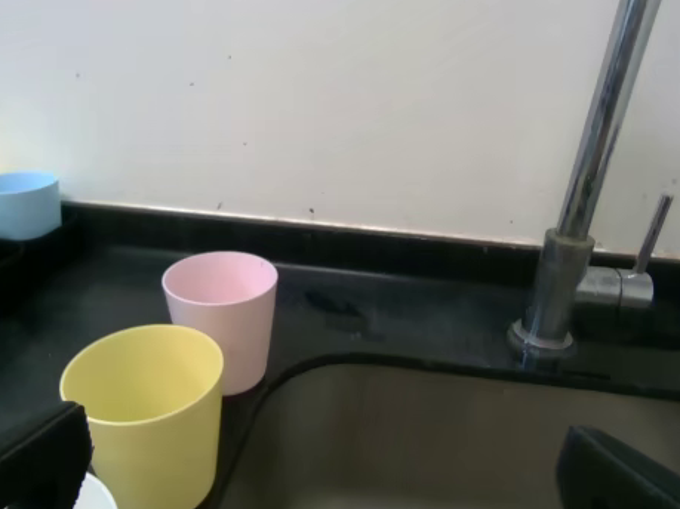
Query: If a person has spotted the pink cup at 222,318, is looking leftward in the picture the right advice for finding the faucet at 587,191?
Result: no
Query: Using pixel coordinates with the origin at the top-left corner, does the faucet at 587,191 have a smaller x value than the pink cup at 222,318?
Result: no
